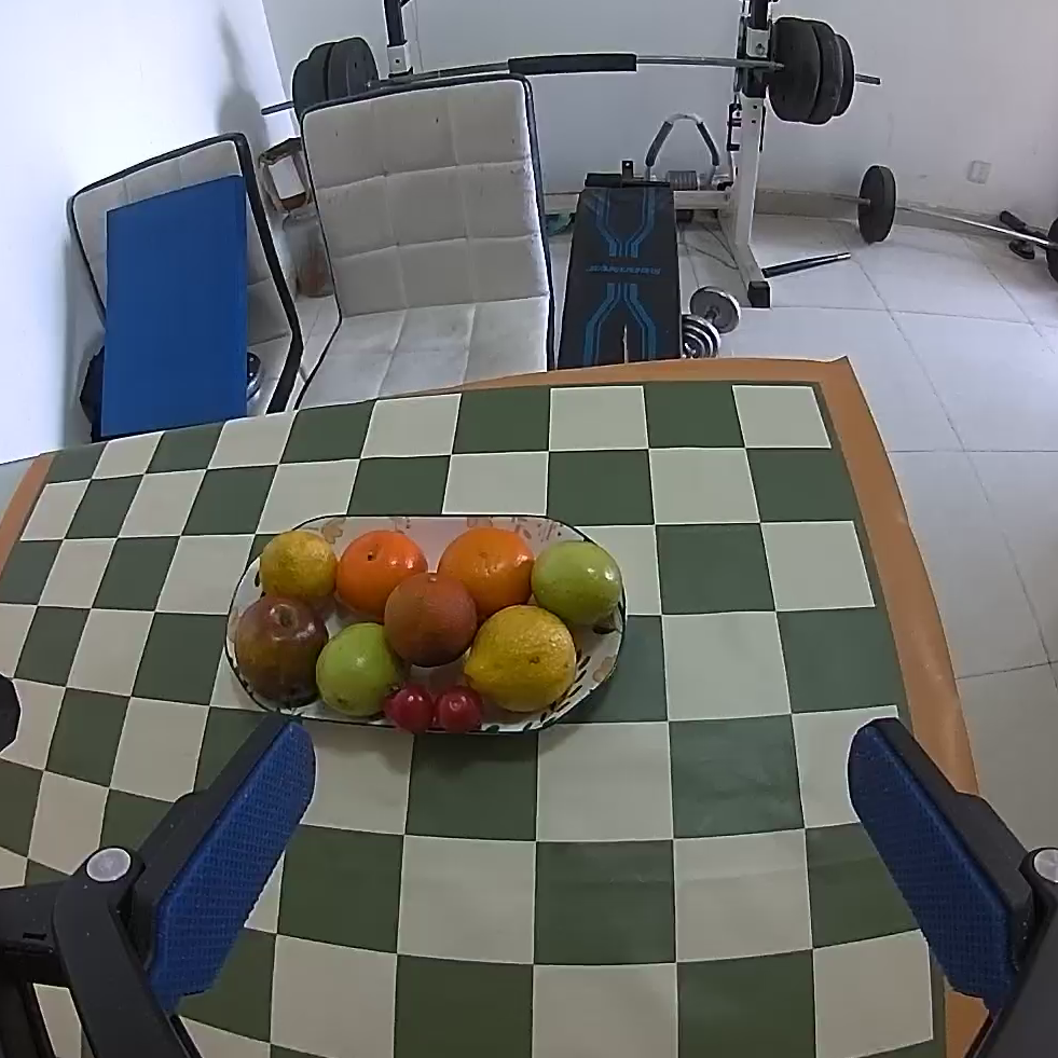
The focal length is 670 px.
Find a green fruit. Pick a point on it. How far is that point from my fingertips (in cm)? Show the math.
Where the fingertips would meet: at (583, 716), depth ≈ 12.9 cm
Green fruit: at (574, 577), depth ≈ 39.0 cm
Ahead = object depth - fingertip depth = 39.0 - 12.9 = 26.1 cm
Right of the fingertips ≈ -0.3 cm
Down from the fingertips ≈ -1.1 cm
Distance = √(ahead² + right² + down²) = √(26.1² + (-0.3)² + (-1.1)²) = 26.1 cm
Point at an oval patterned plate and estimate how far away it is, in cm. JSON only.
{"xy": [598, 646], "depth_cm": 40.9}
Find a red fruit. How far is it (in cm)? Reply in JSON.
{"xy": [454, 709], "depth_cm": 35.4}
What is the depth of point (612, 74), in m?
1.73
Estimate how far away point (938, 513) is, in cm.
135.6
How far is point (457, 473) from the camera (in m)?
0.52
